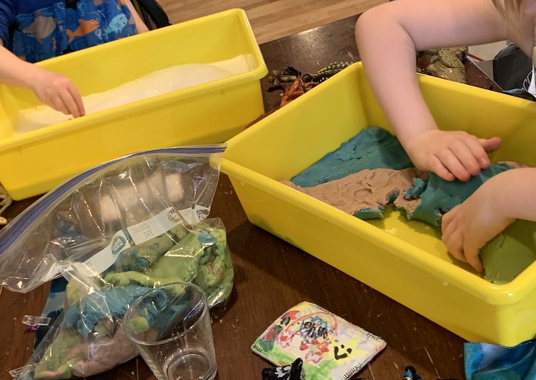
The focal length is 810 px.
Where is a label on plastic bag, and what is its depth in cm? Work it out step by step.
Pixel: (136, 236)
Opposite edges: (45, 280), (205, 207)
Size in the image = √((205 − 45)² + (280 − 207)²) = 176 px
Physical size ≈ 19.2 cm
Distance from the camera = focal length × physical size ÷ size in the image = 810 × 19.2 ÷ 176 = 88.4 cm
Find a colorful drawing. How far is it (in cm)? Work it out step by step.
Pixel: (317, 343)
Opposite edges: (261, 335), (380, 351)
Size in the image = √((380 − 261)² + (351 − 335)²) = 120 px
Physical size ≈ 12.3 cm
Distance from the camera = focal length × physical size ÷ size in the image = 810 × 12.3 ÷ 120 = 83.0 cm
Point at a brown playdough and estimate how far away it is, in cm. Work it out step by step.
Pixel: (366, 189)
Opposite edges: (284, 183), (427, 178)
Size in the image = √((427 − 284)² + (183 − 178)²) = 143 px
Physical size ≈ 18.0 cm
Distance from the camera = focal length × physical size ÷ size in the image = 810 × 18.0 ÷ 143 = 102.0 cm
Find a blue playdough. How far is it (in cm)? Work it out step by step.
Pixel: (356, 158)
Opposite edges: (291, 179), (401, 145)
Size in the image = √((401 − 291)² + (179 − 145)²) = 115 px
Physical size ≈ 15.6 cm
Distance from the camera = focal length × physical size ÷ size in the image = 810 × 15.6 ÷ 115 = 109.9 cm
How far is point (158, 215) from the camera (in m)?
0.90
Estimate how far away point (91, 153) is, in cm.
113.7
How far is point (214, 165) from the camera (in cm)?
92.1
